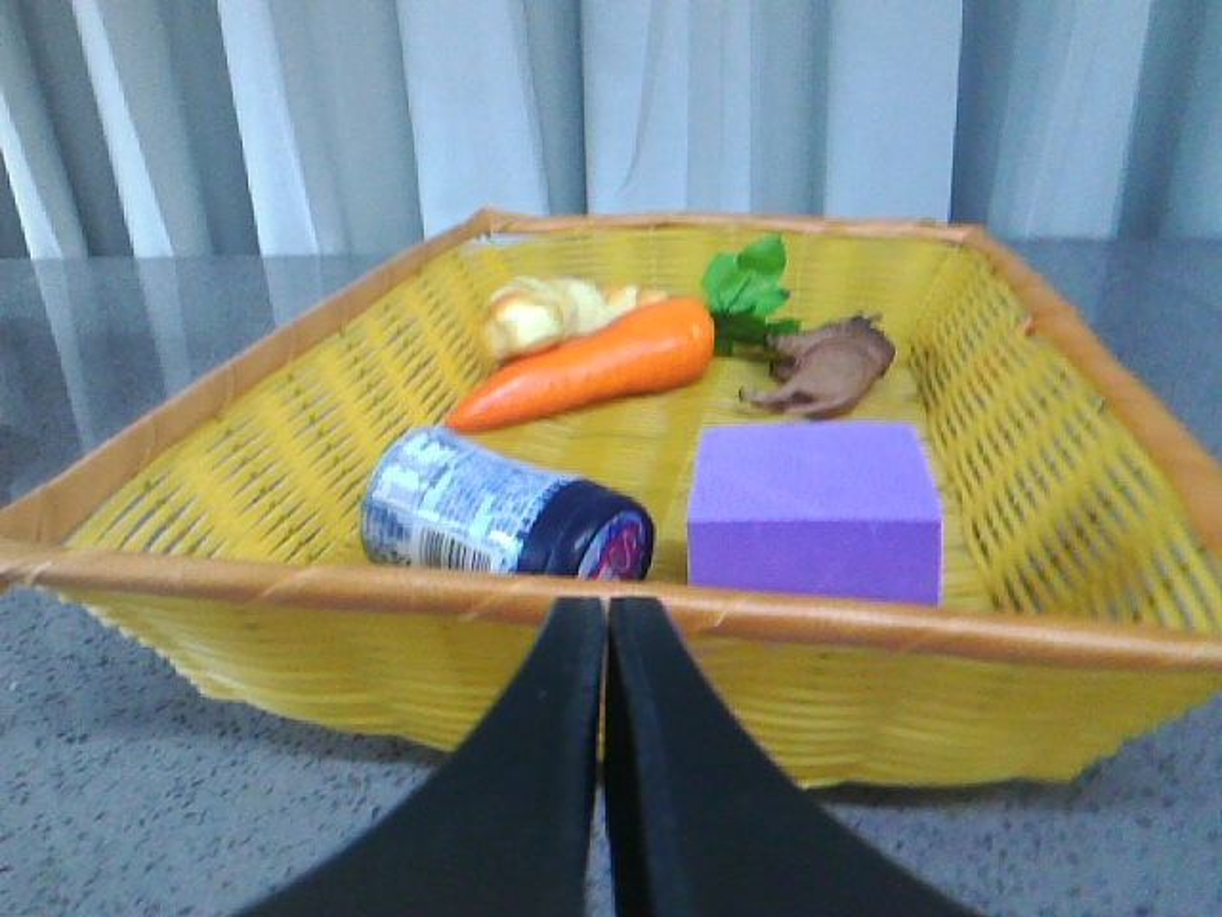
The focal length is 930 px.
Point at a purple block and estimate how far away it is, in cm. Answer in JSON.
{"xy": [821, 507], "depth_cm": 22.5}
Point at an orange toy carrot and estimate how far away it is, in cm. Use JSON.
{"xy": [655, 348], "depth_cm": 44.0}
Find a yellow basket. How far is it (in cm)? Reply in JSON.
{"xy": [201, 533], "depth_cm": 27.5}
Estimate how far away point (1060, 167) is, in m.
0.67
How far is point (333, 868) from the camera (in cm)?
6.3
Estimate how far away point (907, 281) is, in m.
0.48
